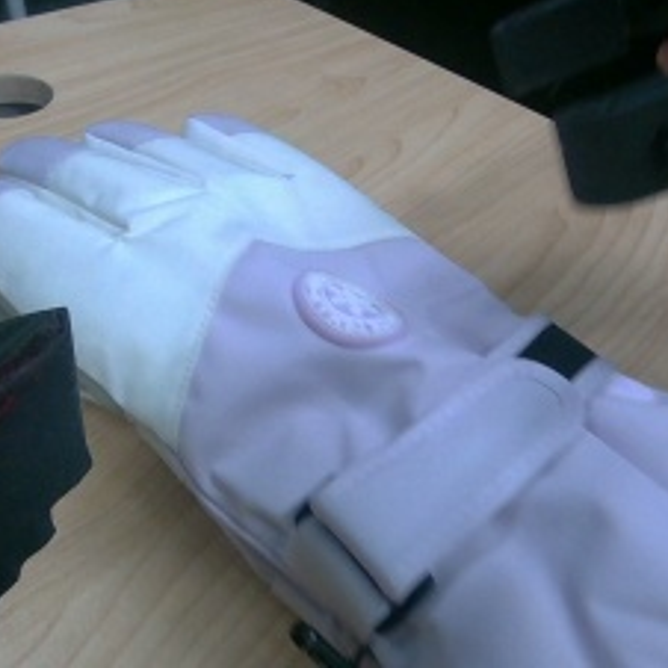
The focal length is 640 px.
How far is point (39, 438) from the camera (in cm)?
7.7
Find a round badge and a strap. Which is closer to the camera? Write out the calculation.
Round badge: at (344, 308), depth ≈ 15.7 cm
Strap: at (447, 477), depth ≈ 13.7 cm
Depths: 13.7 < 15.7
Closer: strap
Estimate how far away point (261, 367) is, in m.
0.153
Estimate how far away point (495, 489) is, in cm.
13.6
